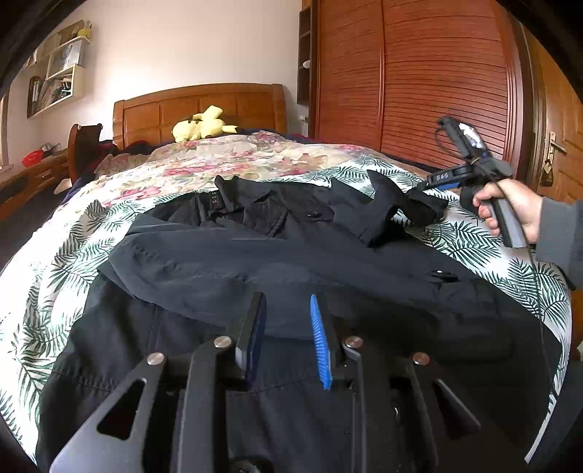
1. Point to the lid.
This photo doesn't show any lid.
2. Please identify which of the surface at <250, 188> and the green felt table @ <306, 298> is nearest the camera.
I can't find the green felt table in this picture.
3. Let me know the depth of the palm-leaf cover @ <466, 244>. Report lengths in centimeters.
30.9 cm
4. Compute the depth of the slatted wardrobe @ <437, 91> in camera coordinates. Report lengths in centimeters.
60.9 cm
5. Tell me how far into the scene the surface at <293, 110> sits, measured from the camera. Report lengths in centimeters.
178.4 cm
